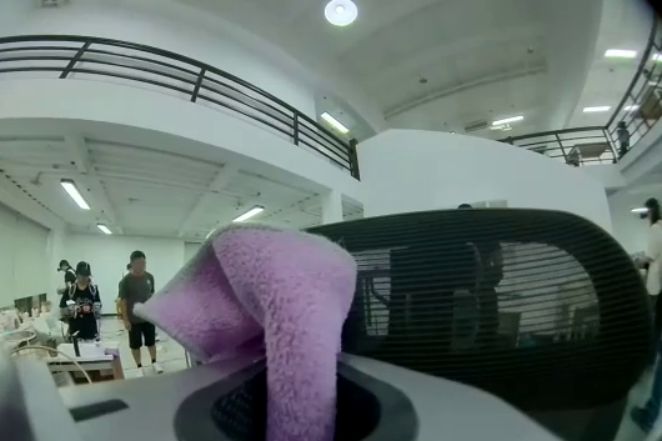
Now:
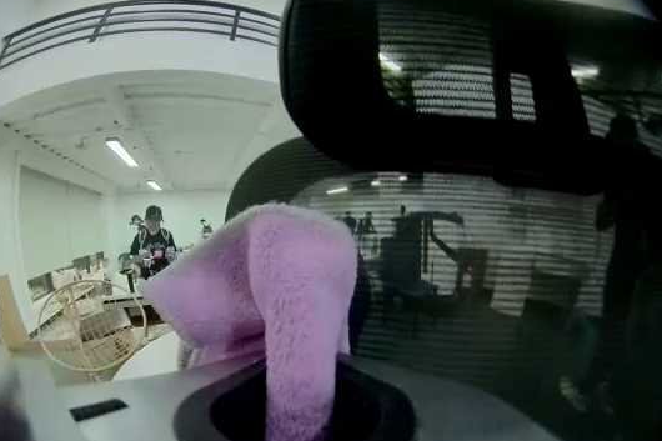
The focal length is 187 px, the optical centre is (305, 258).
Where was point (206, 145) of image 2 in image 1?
[160, 196]
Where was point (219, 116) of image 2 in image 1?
[174, 171]
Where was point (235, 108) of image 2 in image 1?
[190, 165]
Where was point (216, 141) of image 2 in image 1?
[170, 193]
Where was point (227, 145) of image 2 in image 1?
[181, 197]
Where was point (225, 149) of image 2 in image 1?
[178, 201]
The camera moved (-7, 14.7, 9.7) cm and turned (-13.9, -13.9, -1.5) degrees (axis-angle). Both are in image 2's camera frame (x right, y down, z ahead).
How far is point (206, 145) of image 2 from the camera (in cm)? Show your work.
Match in image 1: (160, 196)
Lens distortion: too large to triangulate
Depth ≈ 271.2 cm
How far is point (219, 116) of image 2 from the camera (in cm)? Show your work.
Match in image 1: (174, 171)
Lens distortion: too large to triangulate
Depth ≈ 198.9 cm
